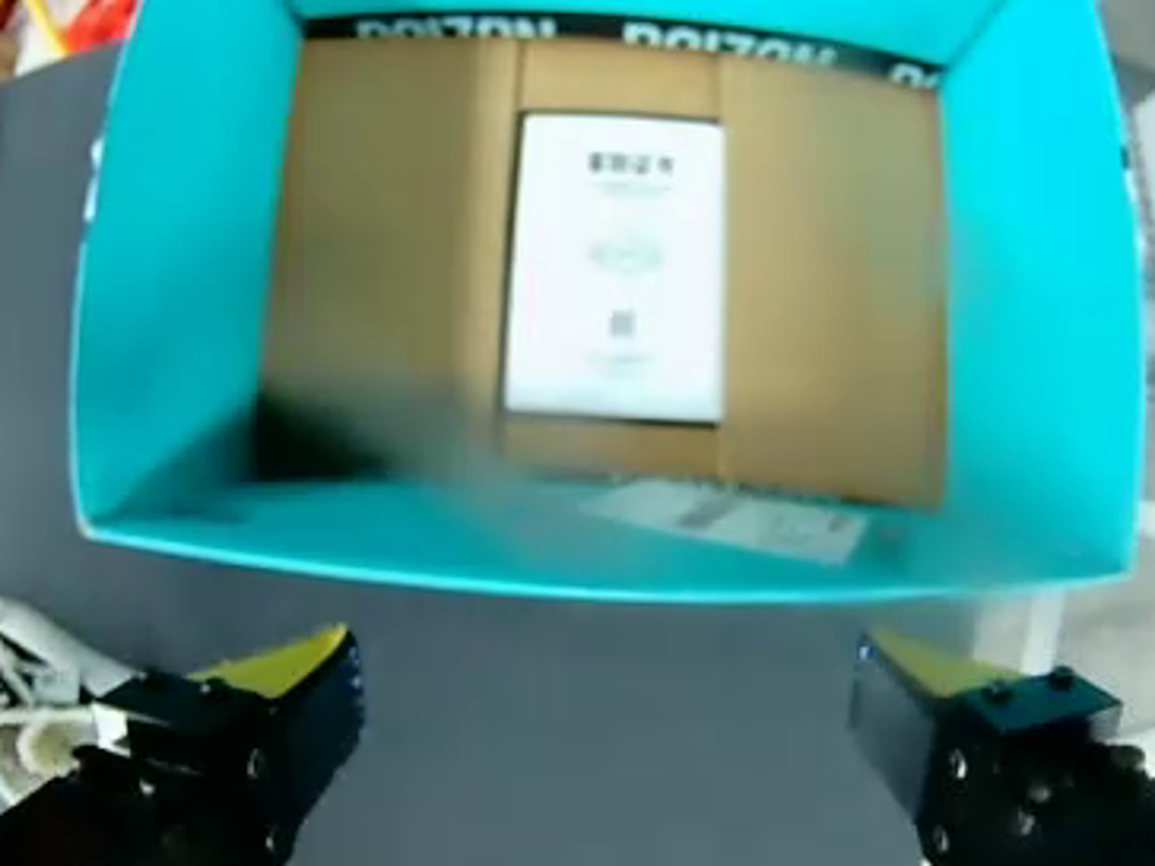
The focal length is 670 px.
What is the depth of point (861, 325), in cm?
34.6
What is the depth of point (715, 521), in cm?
27.2
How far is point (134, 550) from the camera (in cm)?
34.7
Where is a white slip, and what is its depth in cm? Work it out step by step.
Pixel: (617, 264)
Endpoints: (508, 261), (720, 272)
Span in pixels = √((720 − 508)² + (272 − 261)²) = 212 px
Physical span ≈ 11.2 cm
Depth = focal length × physical span ÷ span in pixels = 670 × 11.2 ÷ 212 = 35.4 cm
